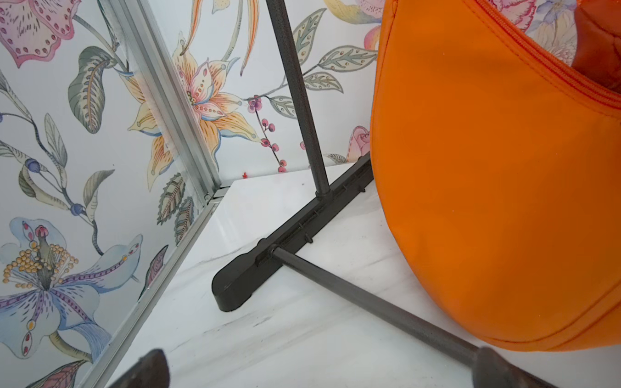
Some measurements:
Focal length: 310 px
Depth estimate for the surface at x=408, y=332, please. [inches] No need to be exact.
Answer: 8 inches
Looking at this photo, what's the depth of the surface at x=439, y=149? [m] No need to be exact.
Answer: 0.21 metres
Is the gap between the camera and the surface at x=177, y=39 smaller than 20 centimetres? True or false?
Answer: false
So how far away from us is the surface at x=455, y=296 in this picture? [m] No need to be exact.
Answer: 0.19 metres
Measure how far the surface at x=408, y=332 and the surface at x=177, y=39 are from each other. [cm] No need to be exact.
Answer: 46 centimetres
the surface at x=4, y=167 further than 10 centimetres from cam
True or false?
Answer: true
